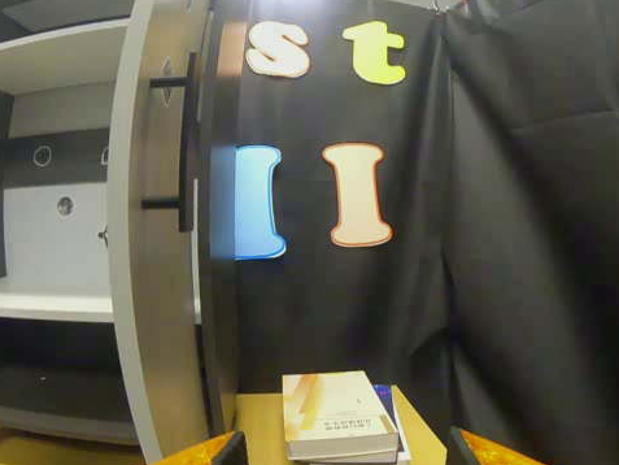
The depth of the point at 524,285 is 34.2 in.
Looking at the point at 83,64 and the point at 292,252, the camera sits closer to the point at 83,64.
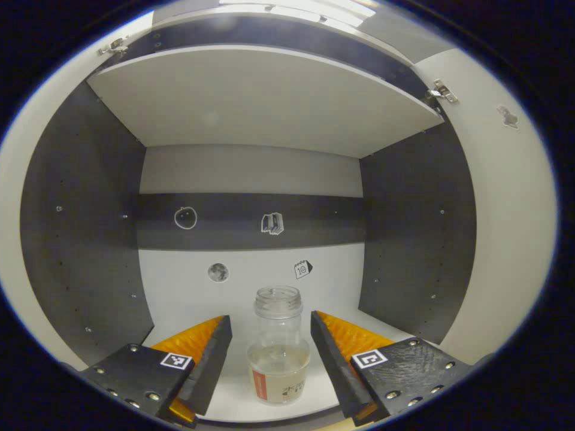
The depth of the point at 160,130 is 10.1 in.
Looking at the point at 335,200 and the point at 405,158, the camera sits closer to the point at 405,158.
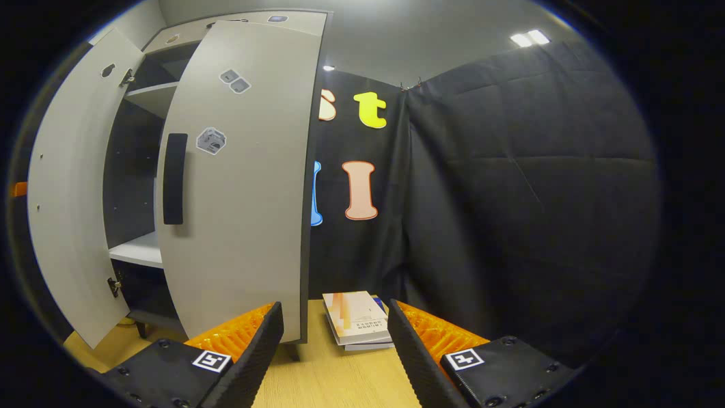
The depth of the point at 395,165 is 45.9 in.
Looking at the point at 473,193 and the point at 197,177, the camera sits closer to the point at 197,177.
